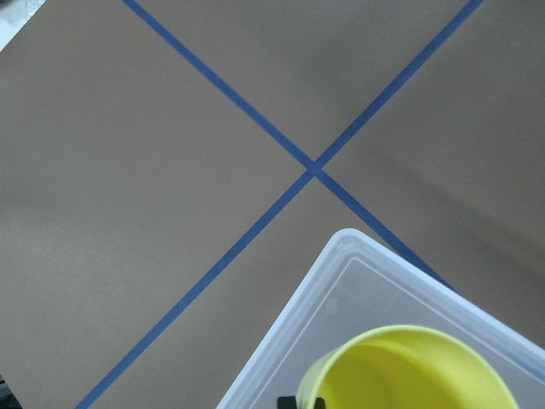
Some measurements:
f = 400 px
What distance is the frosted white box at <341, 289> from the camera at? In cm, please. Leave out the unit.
36.5
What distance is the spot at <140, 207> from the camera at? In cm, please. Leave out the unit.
42.3
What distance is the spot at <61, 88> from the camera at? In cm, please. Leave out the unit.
46.7
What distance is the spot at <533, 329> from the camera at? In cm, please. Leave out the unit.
32.7
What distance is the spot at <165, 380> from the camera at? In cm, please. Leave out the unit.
38.9
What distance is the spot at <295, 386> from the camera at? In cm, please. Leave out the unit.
36.0
